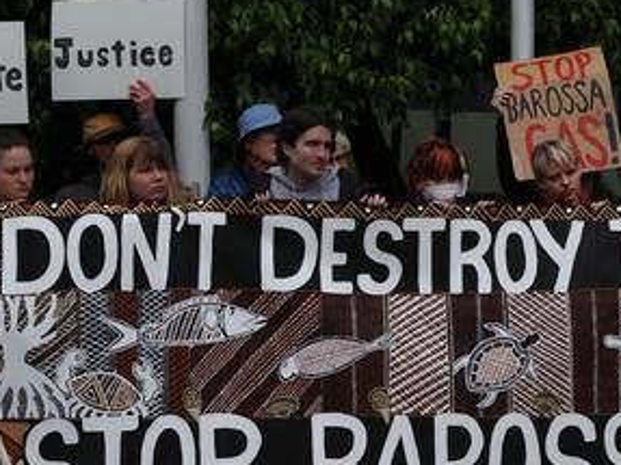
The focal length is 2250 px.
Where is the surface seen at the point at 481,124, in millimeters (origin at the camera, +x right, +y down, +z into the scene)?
(960, -607, 12662)

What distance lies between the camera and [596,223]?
29.9 ft

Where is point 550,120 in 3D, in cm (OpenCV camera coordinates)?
(110, -51, 1029)

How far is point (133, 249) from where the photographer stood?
8.92m

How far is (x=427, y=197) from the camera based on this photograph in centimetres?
927

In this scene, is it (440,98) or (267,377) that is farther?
(440,98)

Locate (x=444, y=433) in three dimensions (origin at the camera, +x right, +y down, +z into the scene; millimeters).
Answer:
(538, 806, 8987)

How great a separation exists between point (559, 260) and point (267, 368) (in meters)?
1.26

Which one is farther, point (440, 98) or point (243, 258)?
point (440, 98)

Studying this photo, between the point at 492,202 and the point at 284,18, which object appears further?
the point at 284,18

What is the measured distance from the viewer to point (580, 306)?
909cm

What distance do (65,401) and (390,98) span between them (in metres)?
3.63

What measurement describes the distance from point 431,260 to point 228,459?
114cm

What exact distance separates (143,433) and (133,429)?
0.15 ft

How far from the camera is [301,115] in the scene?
915 cm

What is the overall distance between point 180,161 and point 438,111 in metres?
1.69

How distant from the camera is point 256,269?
897 cm

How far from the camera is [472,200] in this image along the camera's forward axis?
977 centimetres

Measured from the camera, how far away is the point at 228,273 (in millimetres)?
8947

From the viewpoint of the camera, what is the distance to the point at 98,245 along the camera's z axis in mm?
8906

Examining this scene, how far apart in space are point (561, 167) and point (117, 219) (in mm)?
1869
